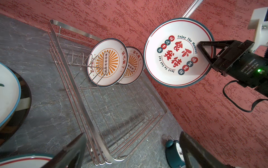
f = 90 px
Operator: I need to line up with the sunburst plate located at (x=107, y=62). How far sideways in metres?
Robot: left: 0.095
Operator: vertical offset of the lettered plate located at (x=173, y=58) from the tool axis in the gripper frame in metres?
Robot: up: 0.021
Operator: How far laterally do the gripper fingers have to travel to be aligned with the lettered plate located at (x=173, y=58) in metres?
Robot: right: 0.134
